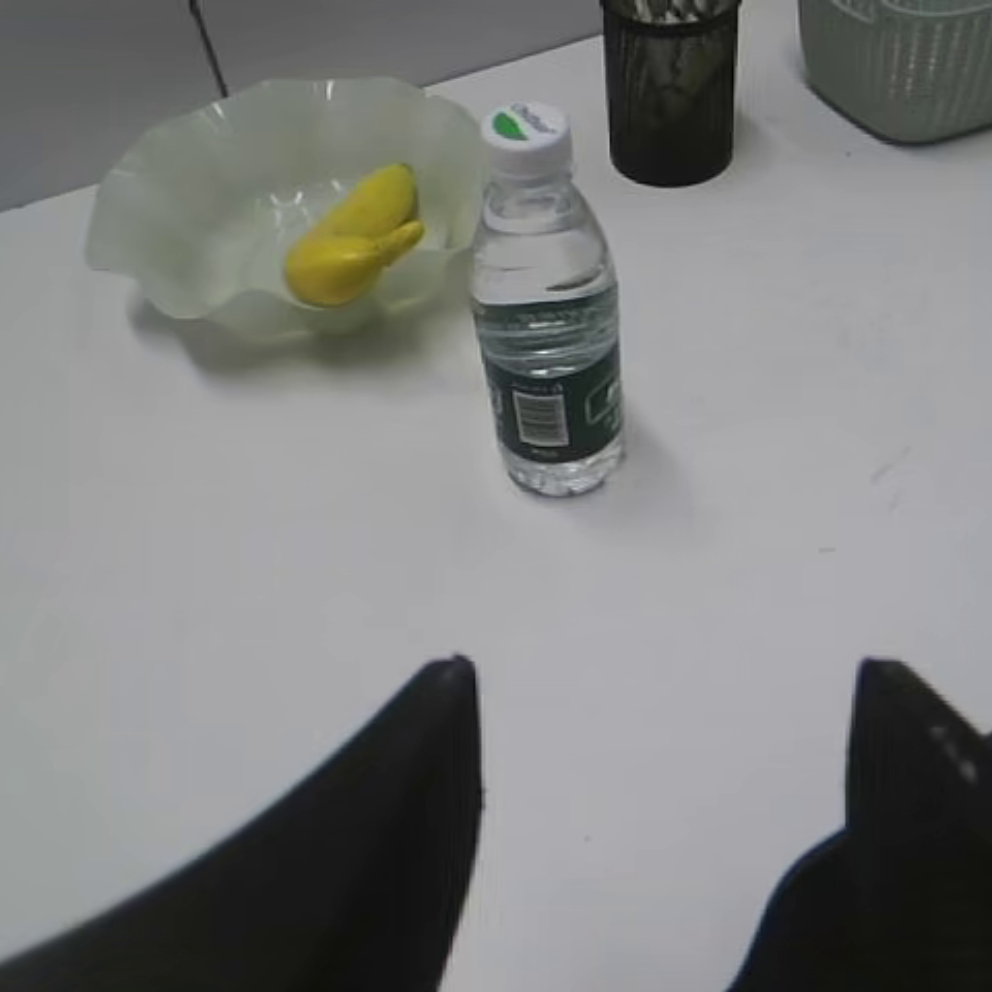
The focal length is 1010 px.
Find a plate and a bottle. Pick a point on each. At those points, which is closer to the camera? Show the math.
Plate: pixel (153, 218), depth ≈ 55.9 cm
Bottle: pixel (550, 333), depth ≈ 39.0 cm
Comparison: 39.0 < 55.9
Closer to the camera: bottle
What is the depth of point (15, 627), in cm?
42.3
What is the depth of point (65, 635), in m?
0.420
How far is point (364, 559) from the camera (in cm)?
44.2
